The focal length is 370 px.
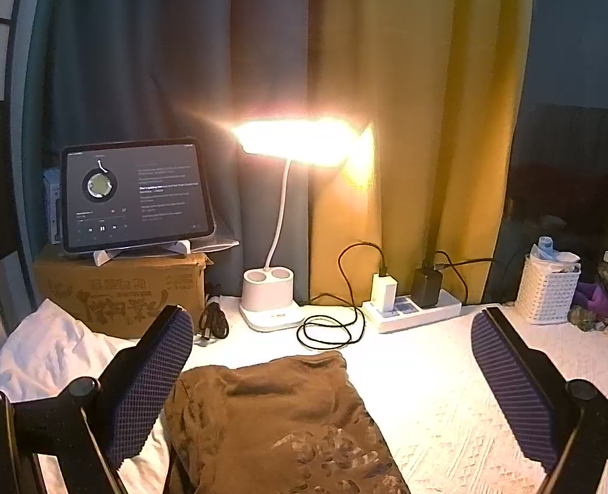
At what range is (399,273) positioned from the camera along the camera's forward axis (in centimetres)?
67.4

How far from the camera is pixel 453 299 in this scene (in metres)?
0.679

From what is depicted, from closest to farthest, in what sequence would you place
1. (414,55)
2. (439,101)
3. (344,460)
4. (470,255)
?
(344,460)
(414,55)
(439,101)
(470,255)

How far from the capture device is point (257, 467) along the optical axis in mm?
331

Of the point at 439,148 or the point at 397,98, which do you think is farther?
the point at 439,148

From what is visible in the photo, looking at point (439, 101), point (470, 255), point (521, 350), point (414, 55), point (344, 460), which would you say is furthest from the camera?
point (470, 255)

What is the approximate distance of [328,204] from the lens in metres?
0.614

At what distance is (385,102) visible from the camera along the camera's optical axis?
20.25 inches

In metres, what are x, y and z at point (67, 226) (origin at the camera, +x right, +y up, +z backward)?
(-0.356, 0.022, -0.470)

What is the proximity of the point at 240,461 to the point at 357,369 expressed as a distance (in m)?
0.248

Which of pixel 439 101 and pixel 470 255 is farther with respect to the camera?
pixel 470 255

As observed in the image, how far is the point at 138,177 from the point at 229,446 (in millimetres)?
413

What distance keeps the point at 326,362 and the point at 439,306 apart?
27.7 centimetres

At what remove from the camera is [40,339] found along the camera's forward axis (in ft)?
1.213

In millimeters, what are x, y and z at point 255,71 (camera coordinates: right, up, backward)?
(-77, 262, -506)

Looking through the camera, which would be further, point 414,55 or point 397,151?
point 397,151

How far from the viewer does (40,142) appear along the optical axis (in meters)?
0.465

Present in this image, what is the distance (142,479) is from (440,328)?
54.2 cm

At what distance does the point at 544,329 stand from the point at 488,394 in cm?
24.6

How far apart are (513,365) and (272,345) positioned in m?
0.518

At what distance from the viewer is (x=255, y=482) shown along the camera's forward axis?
308mm

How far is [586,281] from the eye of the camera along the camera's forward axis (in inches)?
26.98

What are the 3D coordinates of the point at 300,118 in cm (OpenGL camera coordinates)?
(-0.7, 19.5, -53.9)
